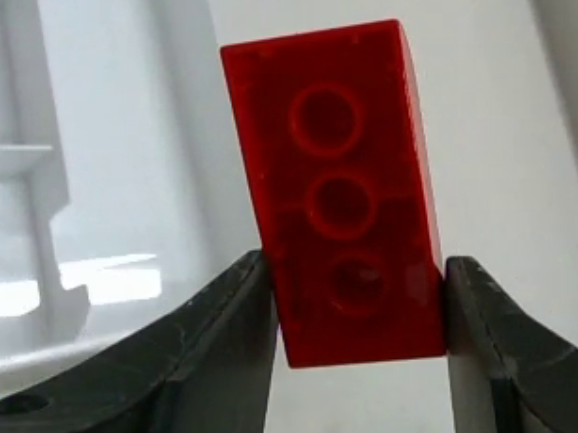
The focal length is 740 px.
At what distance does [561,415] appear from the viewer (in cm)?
6.8

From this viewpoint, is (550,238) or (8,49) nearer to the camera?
(8,49)

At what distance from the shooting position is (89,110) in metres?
0.359

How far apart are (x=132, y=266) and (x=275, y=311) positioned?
8.70 inches

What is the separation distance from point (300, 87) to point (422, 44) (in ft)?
1.457

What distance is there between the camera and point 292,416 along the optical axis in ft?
1.260

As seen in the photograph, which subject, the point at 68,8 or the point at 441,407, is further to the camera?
the point at 441,407

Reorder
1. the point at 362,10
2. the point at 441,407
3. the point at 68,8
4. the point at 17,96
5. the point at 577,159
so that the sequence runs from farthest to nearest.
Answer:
the point at 577,159, the point at 362,10, the point at 441,407, the point at 68,8, the point at 17,96

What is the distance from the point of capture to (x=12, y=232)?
1.053 ft

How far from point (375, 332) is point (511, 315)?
0.037m

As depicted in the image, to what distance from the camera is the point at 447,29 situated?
57.3cm

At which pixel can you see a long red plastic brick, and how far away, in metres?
(336, 200), 0.132 metres

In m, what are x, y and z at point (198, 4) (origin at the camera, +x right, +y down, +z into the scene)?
(-0.044, -0.105, 0.371)

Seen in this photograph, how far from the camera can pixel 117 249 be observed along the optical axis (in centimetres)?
34.9

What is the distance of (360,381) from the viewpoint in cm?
41.8

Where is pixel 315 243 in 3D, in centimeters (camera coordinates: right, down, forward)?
(0.5, 0.5, 13.5)

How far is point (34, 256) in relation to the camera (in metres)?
0.323

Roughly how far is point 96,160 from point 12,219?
0.159ft
